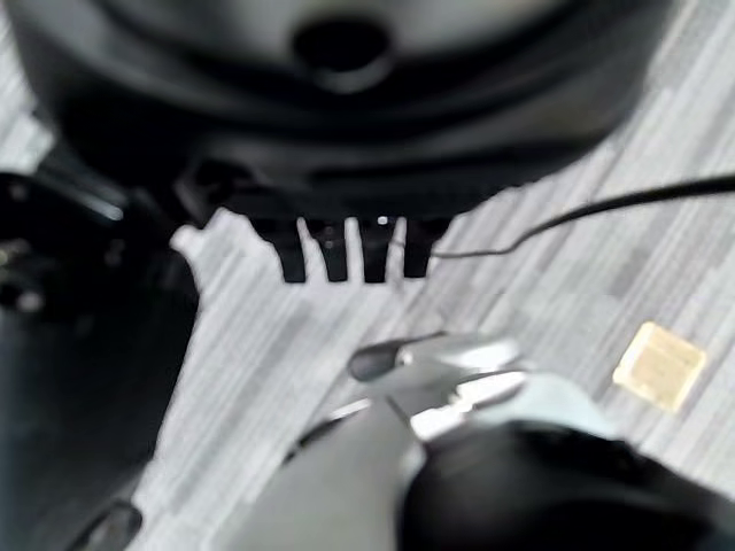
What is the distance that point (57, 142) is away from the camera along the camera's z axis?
61 mm

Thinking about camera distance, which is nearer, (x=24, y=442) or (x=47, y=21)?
(x=47, y=21)

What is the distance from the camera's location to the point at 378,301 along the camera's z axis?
0.627 m

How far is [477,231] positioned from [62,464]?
0.664m

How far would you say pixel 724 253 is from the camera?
61.4 centimetres

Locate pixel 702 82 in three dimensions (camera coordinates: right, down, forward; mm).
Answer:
(633, -387, 631)

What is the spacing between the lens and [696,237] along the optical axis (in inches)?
24.23

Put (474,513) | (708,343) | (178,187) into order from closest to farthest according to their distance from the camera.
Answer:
(178,187)
(474,513)
(708,343)

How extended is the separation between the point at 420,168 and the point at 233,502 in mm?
748

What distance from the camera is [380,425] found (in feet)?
0.449

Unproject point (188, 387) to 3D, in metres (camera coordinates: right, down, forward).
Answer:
(-0.331, 0.187, 0.648)

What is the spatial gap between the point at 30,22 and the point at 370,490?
13.3 centimetres

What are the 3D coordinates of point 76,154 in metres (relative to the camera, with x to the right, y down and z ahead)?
(-0.052, -0.024, 0.062)

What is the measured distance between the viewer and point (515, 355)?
6.05 inches

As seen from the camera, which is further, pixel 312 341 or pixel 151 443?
pixel 312 341

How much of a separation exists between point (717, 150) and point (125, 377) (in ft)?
3.125

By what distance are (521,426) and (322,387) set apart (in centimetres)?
54.1

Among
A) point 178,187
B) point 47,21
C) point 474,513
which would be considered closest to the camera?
point 47,21

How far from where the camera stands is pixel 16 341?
7.0 centimetres

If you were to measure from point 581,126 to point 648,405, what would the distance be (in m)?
0.786

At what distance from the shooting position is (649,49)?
0.051 m

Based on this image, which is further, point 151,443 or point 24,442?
point 151,443

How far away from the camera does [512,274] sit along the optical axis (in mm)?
631
